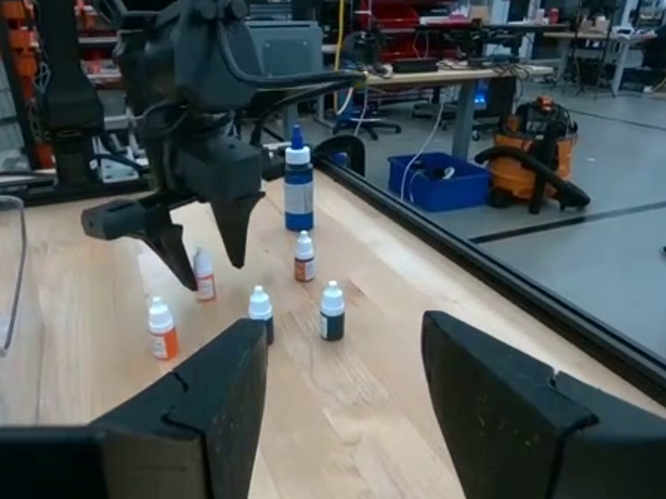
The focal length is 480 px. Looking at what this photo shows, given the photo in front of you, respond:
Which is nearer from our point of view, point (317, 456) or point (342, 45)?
point (317, 456)

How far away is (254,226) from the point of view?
58.3 centimetres

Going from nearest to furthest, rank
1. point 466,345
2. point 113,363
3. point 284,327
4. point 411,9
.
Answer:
point 466,345
point 113,363
point 284,327
point 411,9

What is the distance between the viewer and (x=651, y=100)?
5507 millimetres

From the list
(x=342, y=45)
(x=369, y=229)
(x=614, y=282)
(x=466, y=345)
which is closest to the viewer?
(x=466, y=345)

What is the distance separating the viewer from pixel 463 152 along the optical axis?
11.308ft

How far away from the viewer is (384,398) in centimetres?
32.2

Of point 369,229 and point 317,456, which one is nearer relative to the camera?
point 317,456

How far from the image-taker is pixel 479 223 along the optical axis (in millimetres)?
2850

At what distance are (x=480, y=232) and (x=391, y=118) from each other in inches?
109.87

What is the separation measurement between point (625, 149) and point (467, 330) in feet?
15.997

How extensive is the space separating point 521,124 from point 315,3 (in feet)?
4.931

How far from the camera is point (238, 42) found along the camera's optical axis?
324 mm

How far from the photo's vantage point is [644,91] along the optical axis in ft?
18.685

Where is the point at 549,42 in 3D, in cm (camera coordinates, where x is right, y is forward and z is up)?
(229.9, 523.1, 221.6)

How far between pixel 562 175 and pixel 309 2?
194.8cm

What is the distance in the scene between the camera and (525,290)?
426mm

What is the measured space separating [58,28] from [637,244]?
2.826 meters

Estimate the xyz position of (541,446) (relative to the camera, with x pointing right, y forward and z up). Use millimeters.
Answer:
(27, 64, -26)

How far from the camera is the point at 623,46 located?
202.28 inches

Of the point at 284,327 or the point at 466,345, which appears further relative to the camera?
the point at 284,327

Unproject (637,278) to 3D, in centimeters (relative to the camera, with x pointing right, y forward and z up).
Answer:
(139.1, 227.9, -13.3)

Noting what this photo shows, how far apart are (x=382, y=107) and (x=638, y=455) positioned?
5661mm
